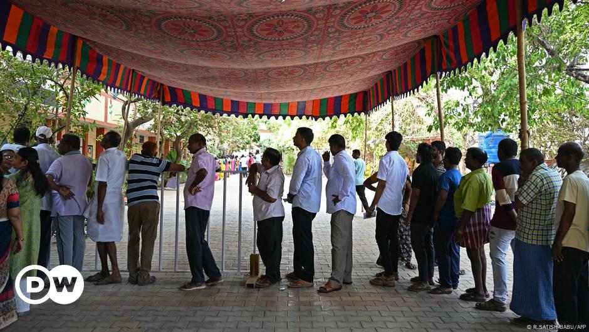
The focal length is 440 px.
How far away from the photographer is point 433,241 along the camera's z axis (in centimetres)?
488

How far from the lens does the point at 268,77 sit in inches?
277

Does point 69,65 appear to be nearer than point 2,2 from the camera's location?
No

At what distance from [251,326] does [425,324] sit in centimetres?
155

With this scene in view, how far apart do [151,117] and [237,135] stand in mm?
13063

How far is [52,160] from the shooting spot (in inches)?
201

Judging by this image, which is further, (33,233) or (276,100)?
(276,100)

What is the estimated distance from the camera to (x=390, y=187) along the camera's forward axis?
504cm

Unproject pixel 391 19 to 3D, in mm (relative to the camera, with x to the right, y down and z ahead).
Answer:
(953, -1443, 4285)

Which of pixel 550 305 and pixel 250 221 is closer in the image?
pixel 550 305

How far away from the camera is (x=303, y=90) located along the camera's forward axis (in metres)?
8.35

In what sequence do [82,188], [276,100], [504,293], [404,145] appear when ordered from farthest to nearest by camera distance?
[404,145] → [276,100] → [82,188] → [504,293]

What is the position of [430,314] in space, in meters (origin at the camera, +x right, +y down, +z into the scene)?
(1.31, 1.42, 4.19)

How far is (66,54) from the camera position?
570 centimetres

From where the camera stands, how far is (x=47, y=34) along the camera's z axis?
527cm

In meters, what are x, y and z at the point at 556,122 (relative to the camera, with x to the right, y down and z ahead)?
(8.49, -1.40, 14.09)

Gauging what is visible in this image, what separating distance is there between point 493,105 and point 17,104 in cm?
1015

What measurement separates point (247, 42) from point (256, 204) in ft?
6.09

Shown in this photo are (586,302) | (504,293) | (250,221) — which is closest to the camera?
(586,302)

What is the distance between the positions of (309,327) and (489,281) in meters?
2.90

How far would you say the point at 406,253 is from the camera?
626 centimetres

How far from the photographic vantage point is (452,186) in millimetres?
4809

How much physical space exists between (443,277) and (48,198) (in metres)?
4.51
